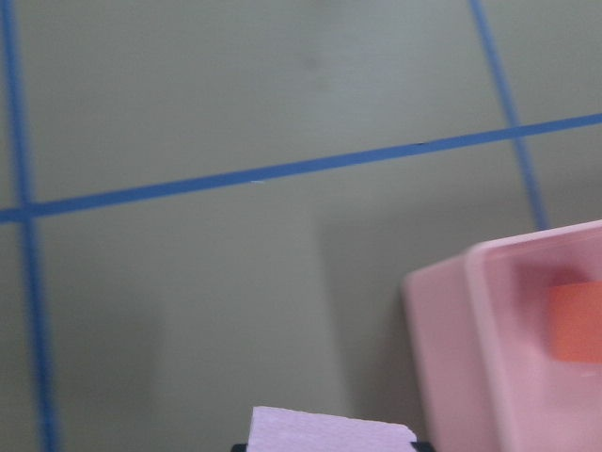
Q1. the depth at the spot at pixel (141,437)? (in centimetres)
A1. Depth: 29.9 centimetres.

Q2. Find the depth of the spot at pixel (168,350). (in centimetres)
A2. It's about 31.3 centimetres away.

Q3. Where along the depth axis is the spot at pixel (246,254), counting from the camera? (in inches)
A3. Around 13.3 inches.

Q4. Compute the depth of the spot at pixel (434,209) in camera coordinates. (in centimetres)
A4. Roughly 39.2 centimetres.

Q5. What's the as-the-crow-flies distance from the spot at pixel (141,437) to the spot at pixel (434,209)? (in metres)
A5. Roughly 0.295 metres in a straight line.

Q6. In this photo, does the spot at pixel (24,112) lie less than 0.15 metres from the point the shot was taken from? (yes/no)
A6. No

